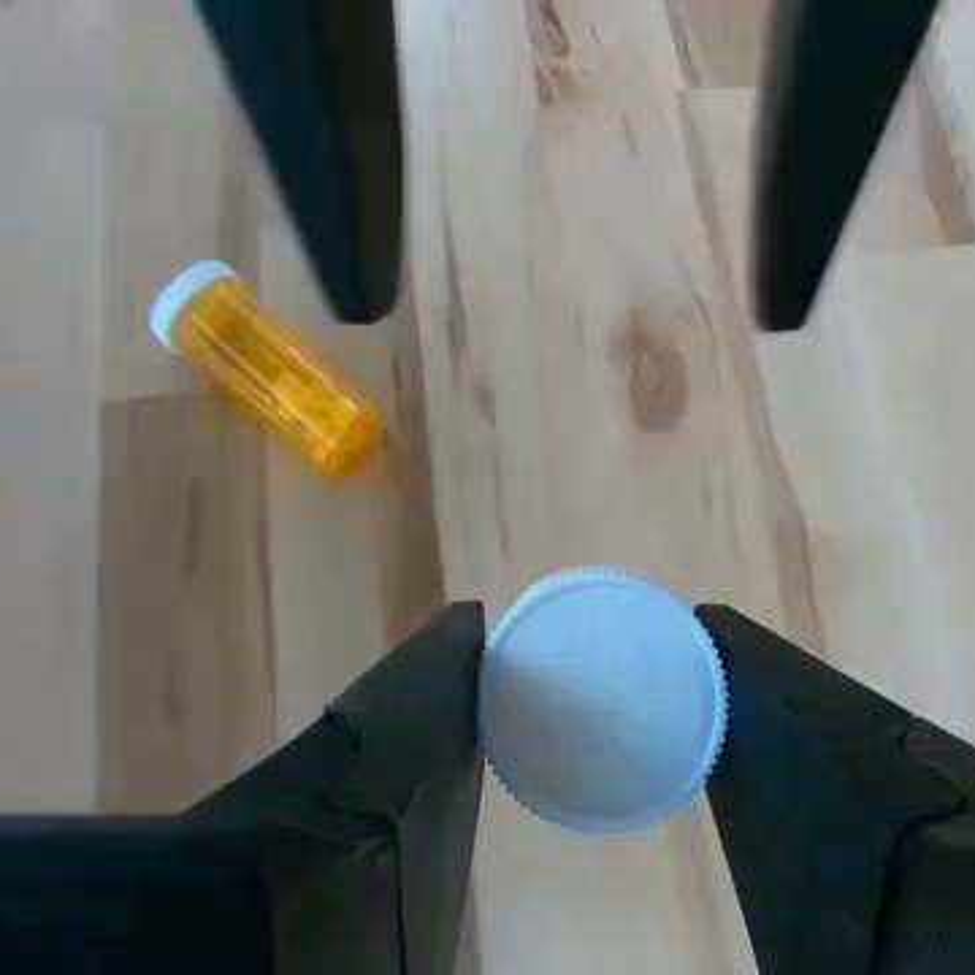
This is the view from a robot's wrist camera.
Q1. What gripper opening do I need for the bottle @ [212, 326]? (in centimeters) Just the number.
A1. 2.3

Q2. What's the biggest dimension of the bottle @ [212, 326]? (in centimeters) Just the number.
A2. 6.5

Q3. The bottle @ [212, 326] — depth? (in centimeters) Just the number.
A3. 22.2

